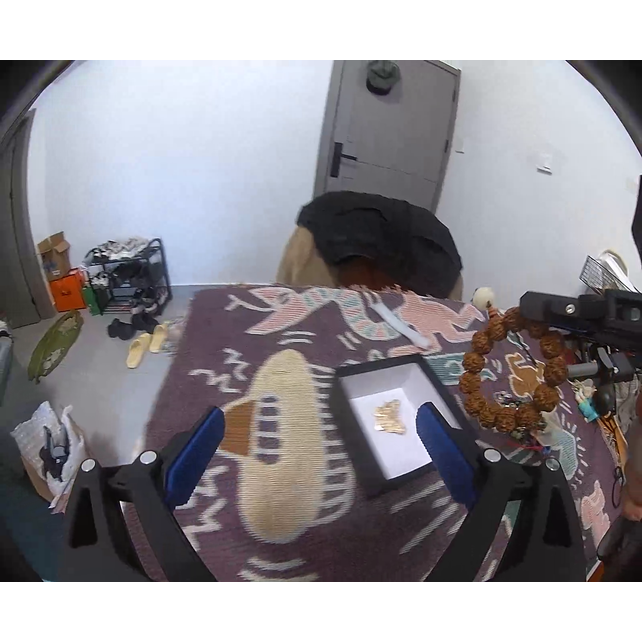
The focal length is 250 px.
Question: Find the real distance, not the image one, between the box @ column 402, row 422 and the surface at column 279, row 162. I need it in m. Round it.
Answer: 1.54

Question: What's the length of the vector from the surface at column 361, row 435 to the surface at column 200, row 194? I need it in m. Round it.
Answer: 1.65

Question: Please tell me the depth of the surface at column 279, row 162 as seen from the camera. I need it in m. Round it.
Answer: 1.22

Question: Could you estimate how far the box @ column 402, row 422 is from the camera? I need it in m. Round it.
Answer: 0.25

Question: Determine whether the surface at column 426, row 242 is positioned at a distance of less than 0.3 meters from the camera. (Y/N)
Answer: N

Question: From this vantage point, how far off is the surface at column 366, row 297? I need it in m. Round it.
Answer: 0.42

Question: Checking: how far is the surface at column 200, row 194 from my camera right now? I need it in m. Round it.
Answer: 1.25

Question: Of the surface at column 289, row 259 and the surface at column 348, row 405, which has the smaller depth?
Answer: surface at column 348, row 405

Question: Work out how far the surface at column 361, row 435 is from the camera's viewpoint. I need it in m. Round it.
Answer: 0.18

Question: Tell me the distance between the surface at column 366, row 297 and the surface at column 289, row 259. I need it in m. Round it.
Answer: 0.26

